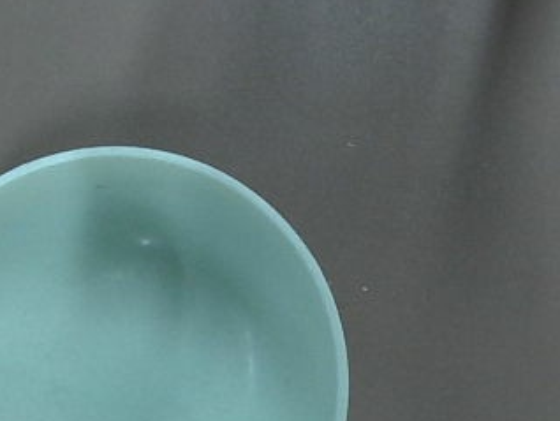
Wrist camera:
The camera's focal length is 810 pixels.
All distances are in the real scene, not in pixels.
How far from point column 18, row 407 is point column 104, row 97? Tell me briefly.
4.4 in
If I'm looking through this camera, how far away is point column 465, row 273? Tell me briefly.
The camera is 11.6 in from point column 465, row 273.
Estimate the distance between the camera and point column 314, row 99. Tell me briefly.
11.8 in.
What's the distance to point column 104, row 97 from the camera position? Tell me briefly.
11.7 in, roughly.
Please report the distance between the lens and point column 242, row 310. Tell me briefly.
10.9 in.
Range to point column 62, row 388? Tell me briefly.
10.9 in.
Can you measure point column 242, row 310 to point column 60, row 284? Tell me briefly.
They're about 2.5 in apart.
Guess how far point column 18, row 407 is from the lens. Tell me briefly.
The camera is 10.7 in from point column 18, row 407.
